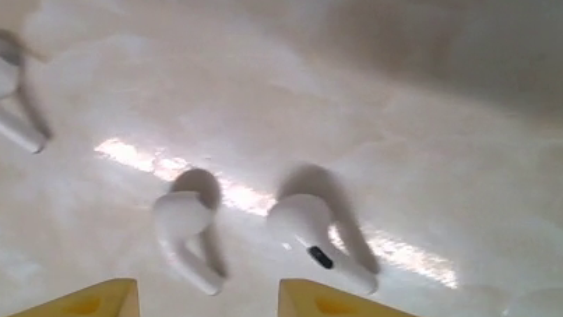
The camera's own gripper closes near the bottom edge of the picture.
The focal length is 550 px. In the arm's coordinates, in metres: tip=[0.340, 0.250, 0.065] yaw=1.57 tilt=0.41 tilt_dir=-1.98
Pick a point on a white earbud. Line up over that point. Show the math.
White earbud: pixel (182, 217)
Where the gripper would land: (287, 177)
Error right in the picture ≈ -0.026 m
Error up in the picture ≈ -0.013 m
Picture right, in the arm's axes = (cos(yaw), sin(yaw)) = (cos(1.57), sin(1.57)) = (0.001, 1.000)
Picture up, in the arm's axes = (-sin(yaw), cos(yaw)) = (-1.000, 0.001)
Move = error right · picture right + error up · picture up = -0.026 · (0.001, 1.000) + (-0.013) · (-1.000, 0.001) = (0.013, -0.026) m
Goal = tip + move = (0.340, 0.250) + (0.013, -0.026) = (0.353, 0.224) m
Distance to move = √(0.013² + (-0.026)²) = 0.029 m
Lined up to begin with (within 0.02 m)? 0.029 ≥ 0.02, so no
